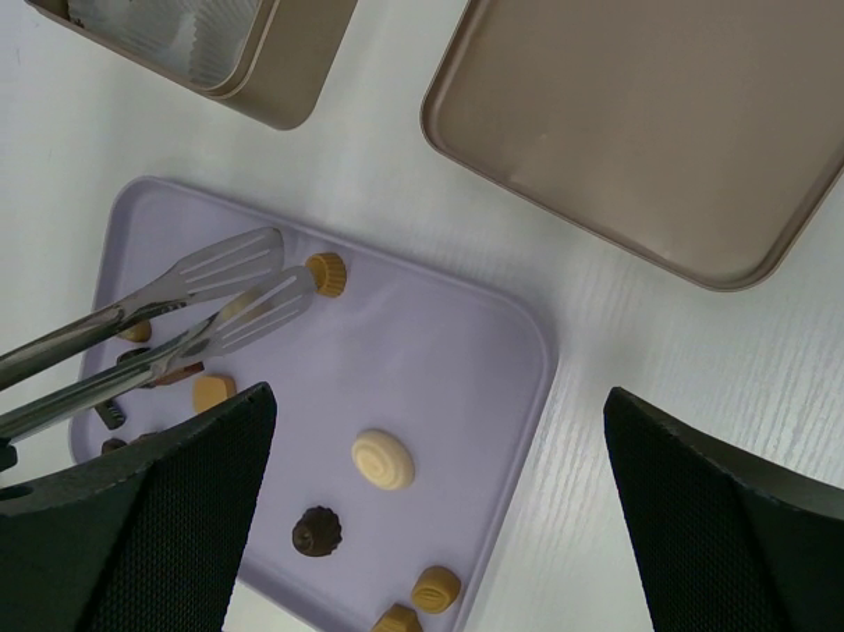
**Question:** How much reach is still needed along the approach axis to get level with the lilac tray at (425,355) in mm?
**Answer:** 97 mm.

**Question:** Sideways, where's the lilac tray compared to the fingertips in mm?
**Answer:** Left by 10 mm.

